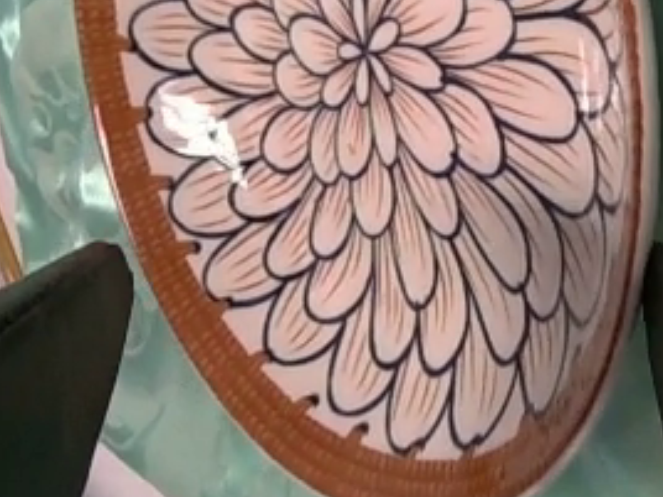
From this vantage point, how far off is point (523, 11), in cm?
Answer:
18.4 centimetres, roughly.
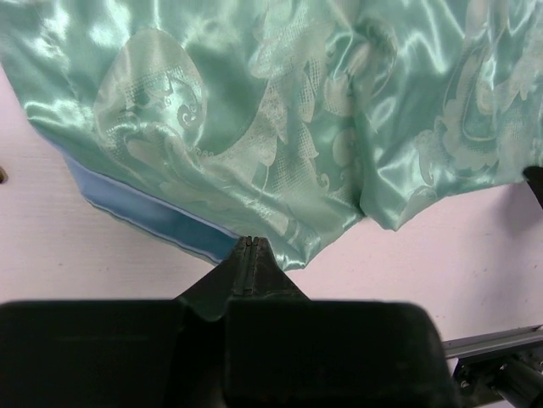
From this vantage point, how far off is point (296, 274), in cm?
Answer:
32.9 centimetres, roughly.
